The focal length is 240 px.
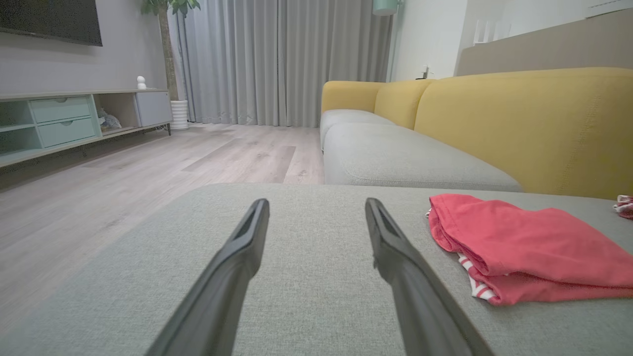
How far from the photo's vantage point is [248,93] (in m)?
3.573

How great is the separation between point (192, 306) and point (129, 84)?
10.664 feet

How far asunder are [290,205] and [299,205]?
1.6 centimetres

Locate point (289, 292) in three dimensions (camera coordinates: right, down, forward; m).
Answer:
(-0.026, 0.101, 0.233)

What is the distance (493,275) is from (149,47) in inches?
143.83

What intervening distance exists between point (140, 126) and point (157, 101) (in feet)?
1.157

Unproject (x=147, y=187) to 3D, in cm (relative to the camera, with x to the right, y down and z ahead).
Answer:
(-96.4, -0.5, 136.0)

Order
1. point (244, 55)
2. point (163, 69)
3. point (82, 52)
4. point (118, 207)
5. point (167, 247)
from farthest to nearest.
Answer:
1. point (244, 55)
2. point (163, 69)
3. point (82, 52)
4. point (118, 207)
5. point (167, 247)

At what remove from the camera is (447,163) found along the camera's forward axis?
0.749 m

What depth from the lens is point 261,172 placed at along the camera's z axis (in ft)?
5.506

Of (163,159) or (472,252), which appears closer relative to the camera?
(472,252)

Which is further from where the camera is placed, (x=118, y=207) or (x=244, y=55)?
(x=244, y=55)

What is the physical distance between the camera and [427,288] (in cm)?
6.2

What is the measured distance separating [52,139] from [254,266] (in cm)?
215.6

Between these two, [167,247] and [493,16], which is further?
[493,16]

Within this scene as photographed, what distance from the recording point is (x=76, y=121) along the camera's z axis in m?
1.583

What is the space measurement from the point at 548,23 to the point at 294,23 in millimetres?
2875

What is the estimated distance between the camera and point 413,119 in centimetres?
167.3

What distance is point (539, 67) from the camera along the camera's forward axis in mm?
1037

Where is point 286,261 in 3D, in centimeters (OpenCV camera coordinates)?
(-3.4, 8.2, 27.1)

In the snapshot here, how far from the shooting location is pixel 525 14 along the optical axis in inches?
54.95

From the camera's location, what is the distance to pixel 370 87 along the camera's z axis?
271.8 centimetres

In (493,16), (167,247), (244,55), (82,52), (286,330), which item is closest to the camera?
(286,330)
